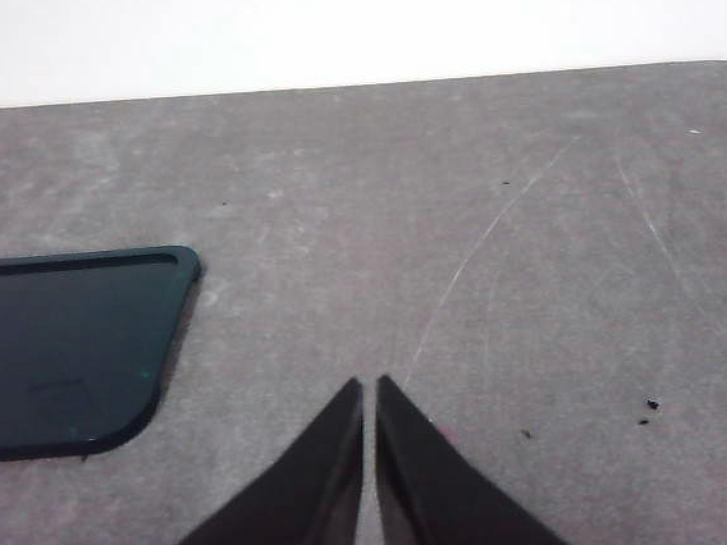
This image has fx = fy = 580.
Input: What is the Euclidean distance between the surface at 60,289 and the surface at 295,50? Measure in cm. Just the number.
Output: 41.0
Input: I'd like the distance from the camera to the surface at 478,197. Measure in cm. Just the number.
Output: 43.8
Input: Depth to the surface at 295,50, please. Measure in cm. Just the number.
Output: 65.3
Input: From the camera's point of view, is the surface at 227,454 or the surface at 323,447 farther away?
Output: surface at 227,454
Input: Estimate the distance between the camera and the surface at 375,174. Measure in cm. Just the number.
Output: 48.1
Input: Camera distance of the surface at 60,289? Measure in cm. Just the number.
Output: 36.0
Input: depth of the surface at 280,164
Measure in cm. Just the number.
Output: 50.5
